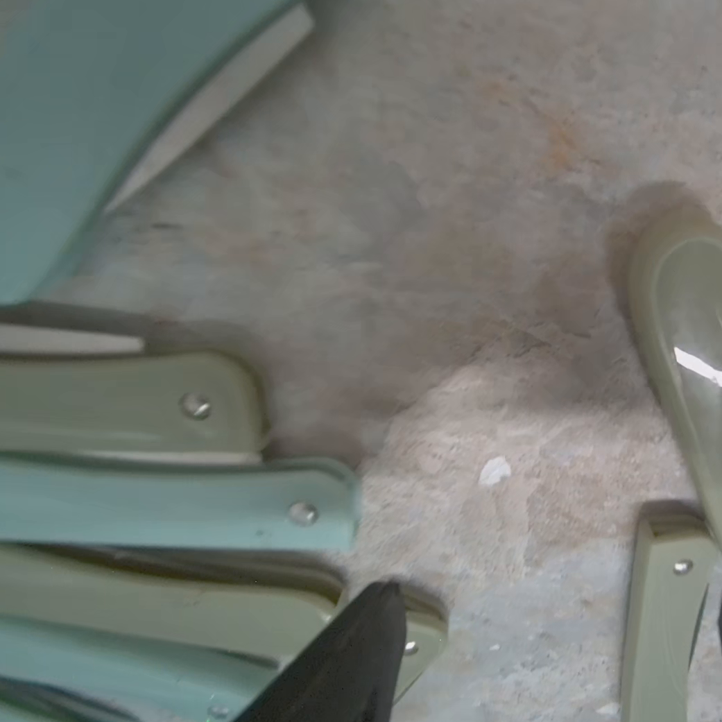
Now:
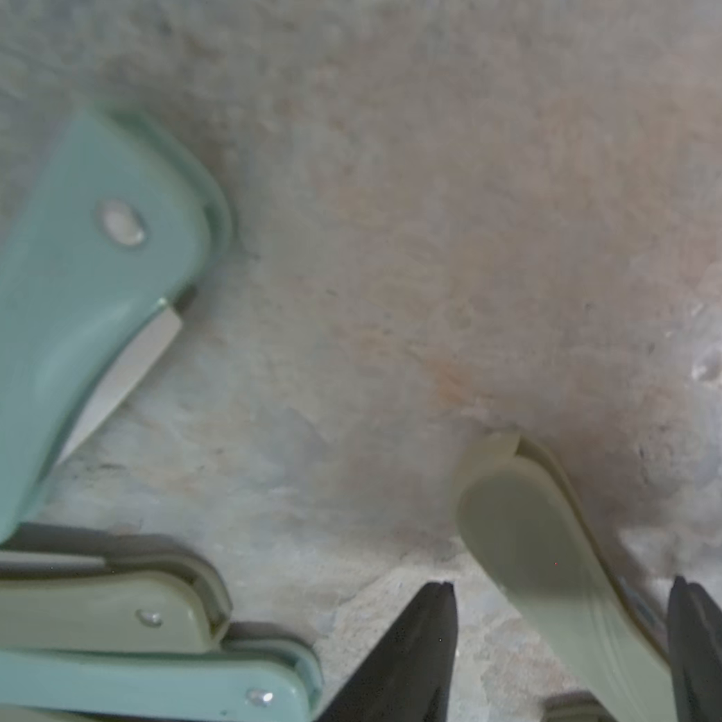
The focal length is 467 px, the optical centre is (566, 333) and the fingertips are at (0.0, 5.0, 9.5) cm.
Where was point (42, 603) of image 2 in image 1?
[64, 382]
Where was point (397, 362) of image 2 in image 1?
[515, 114]
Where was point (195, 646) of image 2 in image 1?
[238, 449]
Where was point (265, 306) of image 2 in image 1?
[392, 33]
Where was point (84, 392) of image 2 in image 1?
[177, 102]
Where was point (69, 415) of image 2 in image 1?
[151, 132]
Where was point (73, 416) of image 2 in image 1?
[153, 136]
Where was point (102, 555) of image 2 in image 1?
[141, 336]
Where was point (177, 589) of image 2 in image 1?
[234, 374]
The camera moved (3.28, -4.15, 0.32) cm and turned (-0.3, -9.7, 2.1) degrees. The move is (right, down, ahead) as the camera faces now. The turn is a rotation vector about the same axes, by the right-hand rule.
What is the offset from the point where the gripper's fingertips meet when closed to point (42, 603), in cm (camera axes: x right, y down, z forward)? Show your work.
In image 1: (64, 382)
Lens distortion: small
Corrected for the turn = (64, 382) rotated by (0.3, 9.7, -2.1) degrees = (211, 387)
Disparity in y = 387 − 603 = -216 px
Pixels from centre = 387 − 333 = 54 px
Depth = (focal length × move down − pixels from centre × move ahead) / disparity = (467 × (-4.15) − 54 × 0.32) / (-216) = (-1938.05 − 17.28) / (-216) = -1955.33 / (-216) = 9.1 cm
Right of the camera ≈ -10.3 cm
Down from the camera ≈ 4.9 cm
Offset = (right, down, depth) − fingertips = (-10.3, 4.9, 9.1) − (0.0, 5.0, 9.5) = (-10.3, -0.1, -0.4) cm
Between the fingers? no
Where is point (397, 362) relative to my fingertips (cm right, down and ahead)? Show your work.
In image 1: (515, 114)
Lens distortion: small
Corrected for the turn = (515, 114) rotated by (0.3, 9.7, -2.1) degrees = (586, 113)
Disparity in y = 113 − 362 = -249 px
Pixels from centre = 113 − 333 = -220 px
Depth = (focal length × move down − pixels from centre × move ahead) / disparity = (467 × (-4.15) − (-220) × 0.32) / (-249) = (-1938.05 − (-70.4)) / (-249) = -1867.65 / (-249) = 7.5 cm
Right of the camera = (x − centre x) × depth / focal length = (397 − 566) × 7.5 / 467 = -2.7 cm
Down from the camera = (y − centre y) × depth / focal length = (362 − 333) × 7.5 / 467 = 0.5 cm
Offset = (right, down, depth) − fingertips = (-2.7, 0.5, 7.5) − (0.0, 5.0, 9.5) = (-2.7, -4.5, -2.0) cm
Between the fingers? no
